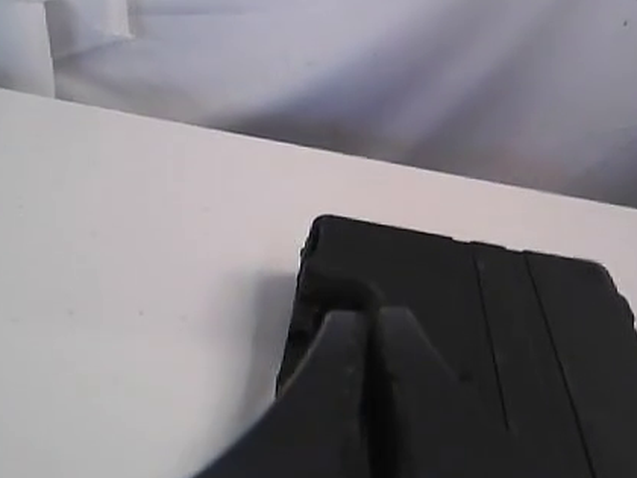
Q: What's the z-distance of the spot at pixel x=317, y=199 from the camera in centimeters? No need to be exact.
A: 64 centimeters
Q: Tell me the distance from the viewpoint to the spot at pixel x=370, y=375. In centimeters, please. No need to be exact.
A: 10 centimeters
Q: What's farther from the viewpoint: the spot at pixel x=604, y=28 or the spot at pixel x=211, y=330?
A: the spot at pixel x=604, y=28
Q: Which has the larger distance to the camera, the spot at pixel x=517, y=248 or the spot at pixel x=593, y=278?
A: the spot at pixel x=517, y=248
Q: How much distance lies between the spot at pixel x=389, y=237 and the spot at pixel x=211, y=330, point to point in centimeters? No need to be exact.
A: 13 centimeters
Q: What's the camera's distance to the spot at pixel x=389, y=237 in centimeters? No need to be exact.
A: 50 centimeters
